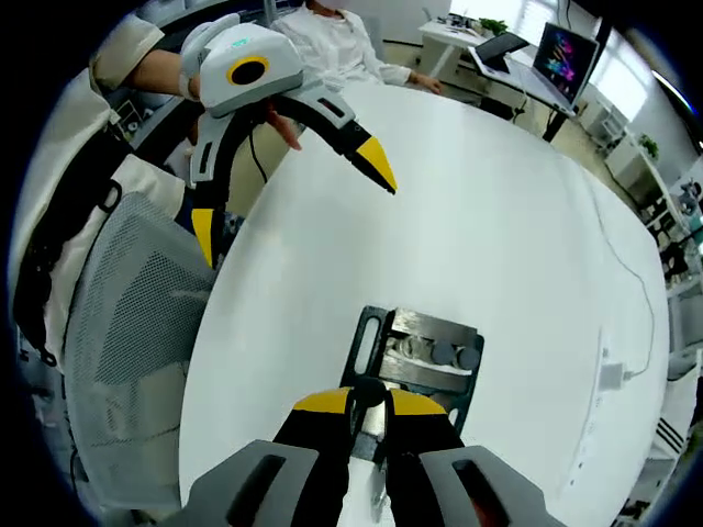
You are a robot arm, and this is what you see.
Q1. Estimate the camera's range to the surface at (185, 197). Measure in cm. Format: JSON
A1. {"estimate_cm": 24.6}

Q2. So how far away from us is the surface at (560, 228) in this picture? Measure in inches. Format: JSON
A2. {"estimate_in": 11.2}

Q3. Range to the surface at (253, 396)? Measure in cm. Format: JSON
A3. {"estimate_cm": 20.8}

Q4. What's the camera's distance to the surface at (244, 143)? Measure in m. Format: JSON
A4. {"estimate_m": 1.342}

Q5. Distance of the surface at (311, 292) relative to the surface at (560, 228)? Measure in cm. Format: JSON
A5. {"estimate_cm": 40.6}

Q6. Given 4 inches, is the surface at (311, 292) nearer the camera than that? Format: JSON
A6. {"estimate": false}

